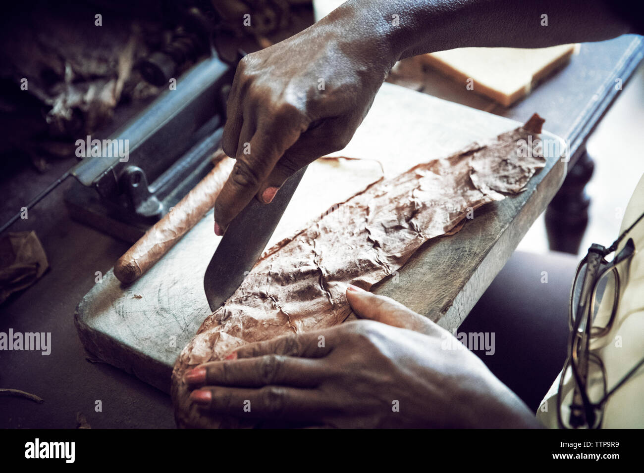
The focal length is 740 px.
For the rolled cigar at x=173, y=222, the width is 18 mm.
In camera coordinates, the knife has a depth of 474 mm.
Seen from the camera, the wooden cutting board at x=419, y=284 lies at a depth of 481 mm.
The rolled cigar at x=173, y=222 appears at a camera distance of 514 mm.
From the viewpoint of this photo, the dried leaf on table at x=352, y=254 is 493 mm away.
